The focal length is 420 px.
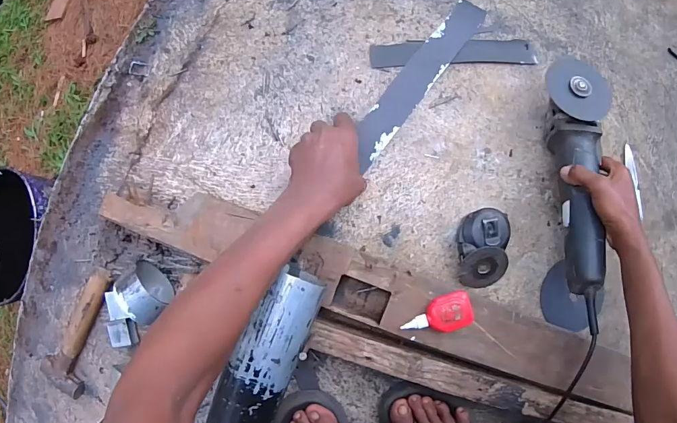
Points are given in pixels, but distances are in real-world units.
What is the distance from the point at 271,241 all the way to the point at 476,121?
0.316 m

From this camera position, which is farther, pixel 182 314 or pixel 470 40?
pixel 470 40

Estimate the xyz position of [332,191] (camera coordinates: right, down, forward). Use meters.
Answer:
(-0.006, -0.019, 0.385)

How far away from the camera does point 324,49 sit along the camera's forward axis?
521 mm

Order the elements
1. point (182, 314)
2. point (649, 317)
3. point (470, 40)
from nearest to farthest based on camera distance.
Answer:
point (182, 314)
point (649, 317)
point (470, 40)

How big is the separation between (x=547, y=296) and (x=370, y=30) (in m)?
0.420

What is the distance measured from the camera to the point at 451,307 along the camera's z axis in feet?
1.377

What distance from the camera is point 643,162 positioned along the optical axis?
477 mm

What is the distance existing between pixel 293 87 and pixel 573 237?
386 mm

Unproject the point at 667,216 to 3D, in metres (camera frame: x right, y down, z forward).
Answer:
(0.476, -0.012, 0.465)

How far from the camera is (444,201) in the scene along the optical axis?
1.644ft

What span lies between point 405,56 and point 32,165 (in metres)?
0.993

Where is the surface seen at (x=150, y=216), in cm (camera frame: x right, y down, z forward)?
(-22.4, 0.0, 45.8)

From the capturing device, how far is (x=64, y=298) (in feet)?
1.661

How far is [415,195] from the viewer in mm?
504

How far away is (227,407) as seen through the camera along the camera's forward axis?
0.383 meters

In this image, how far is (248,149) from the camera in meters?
0.517

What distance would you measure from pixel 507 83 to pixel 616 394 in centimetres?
43.0

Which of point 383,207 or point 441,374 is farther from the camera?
point 383,207

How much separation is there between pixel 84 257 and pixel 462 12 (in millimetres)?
623

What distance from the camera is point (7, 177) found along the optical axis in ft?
2.702

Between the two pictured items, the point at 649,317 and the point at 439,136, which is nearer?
the point at 649,317

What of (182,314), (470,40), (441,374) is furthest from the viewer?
(470,40)
